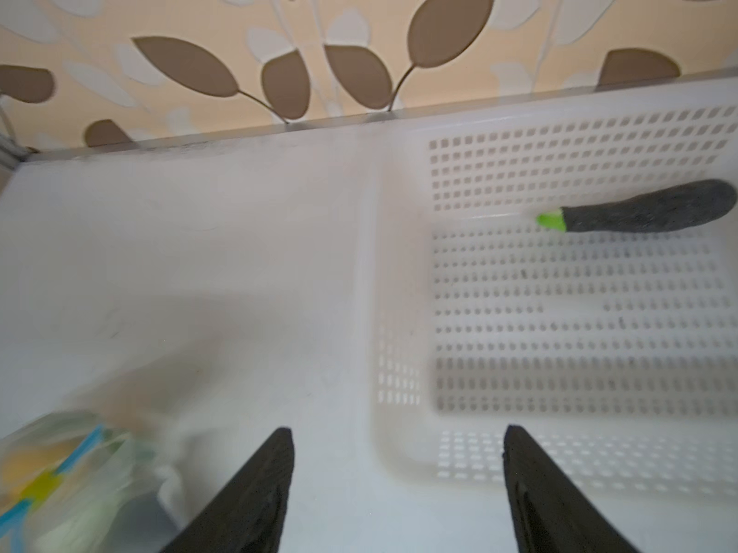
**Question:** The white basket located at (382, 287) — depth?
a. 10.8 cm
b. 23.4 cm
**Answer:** b

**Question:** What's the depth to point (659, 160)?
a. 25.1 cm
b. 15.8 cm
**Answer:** a

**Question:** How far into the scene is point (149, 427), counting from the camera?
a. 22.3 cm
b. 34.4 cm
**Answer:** b

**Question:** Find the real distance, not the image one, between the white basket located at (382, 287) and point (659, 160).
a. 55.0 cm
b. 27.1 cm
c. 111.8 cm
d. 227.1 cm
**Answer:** b

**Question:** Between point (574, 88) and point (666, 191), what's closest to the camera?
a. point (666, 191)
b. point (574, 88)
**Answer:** a

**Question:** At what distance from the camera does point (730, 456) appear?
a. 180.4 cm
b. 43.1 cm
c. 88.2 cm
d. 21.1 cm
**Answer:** d

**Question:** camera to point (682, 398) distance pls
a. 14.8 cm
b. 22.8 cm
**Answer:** b

